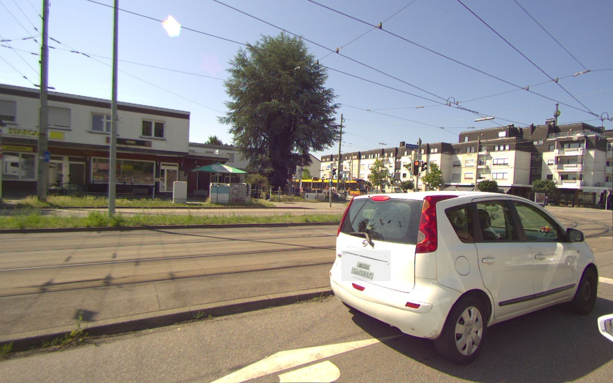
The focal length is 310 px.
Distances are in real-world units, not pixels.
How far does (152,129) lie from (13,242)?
2012 cm

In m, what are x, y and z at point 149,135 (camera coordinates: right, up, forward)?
(-12.63, 4.42, 24.98)

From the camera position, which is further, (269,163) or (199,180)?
(269,163)

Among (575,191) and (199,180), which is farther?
(575,191)

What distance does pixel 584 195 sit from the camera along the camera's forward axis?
57.6 m

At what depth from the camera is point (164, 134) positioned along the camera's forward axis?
25.4 metres

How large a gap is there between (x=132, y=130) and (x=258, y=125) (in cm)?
1434

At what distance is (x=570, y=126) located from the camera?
199 ft

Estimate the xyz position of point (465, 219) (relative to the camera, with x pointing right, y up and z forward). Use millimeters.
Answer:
(1498, -235, 3001)

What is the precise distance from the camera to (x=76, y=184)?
66.4 ft

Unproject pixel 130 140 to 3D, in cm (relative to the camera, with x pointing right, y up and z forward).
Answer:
(-1370, 391, 2409)

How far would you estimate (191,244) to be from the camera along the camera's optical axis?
748cm

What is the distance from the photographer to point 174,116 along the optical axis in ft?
84.4

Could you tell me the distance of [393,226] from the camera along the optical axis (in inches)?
143

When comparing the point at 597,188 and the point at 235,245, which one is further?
the point at 597,188

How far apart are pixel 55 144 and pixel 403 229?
2862cm

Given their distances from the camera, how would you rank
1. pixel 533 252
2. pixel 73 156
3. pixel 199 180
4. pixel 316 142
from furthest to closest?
pixel 316 142
pixel 199 180
pixel 73 156
pixel 533 252

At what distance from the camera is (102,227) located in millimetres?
8881

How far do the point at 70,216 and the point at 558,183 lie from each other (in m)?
72.2

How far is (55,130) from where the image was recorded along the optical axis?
71.7 feet

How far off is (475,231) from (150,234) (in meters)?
7.94

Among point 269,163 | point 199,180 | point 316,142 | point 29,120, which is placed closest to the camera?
point 29,120

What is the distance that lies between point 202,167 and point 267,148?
46.7 feet
